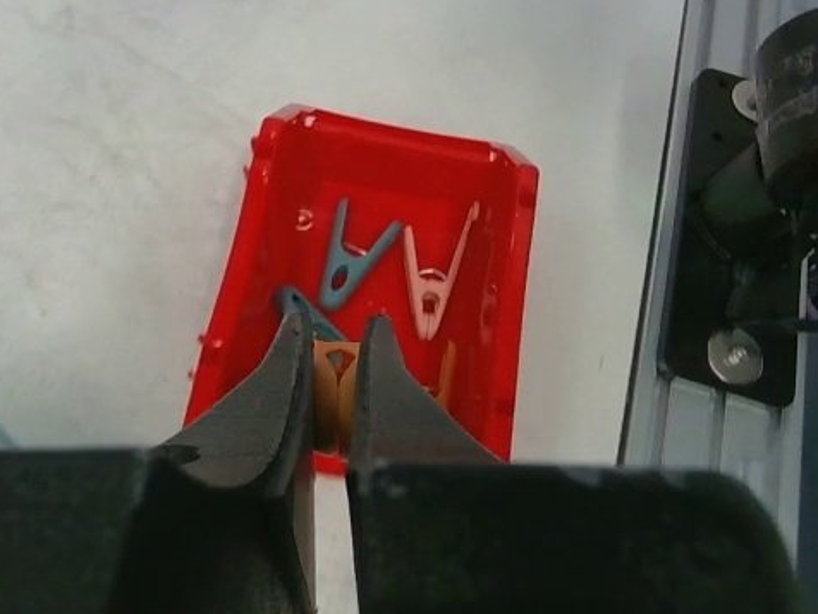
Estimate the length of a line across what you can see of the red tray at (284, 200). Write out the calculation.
True size ~ 11.9 cm
Opposite edges: (227, 263), (524, 295)
Apparent size = sqrt((524 - 227)**2 + (295 - 263)**2) = 299 px
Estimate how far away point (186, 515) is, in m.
0.04
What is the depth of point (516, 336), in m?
0.27
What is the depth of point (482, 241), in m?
0.32
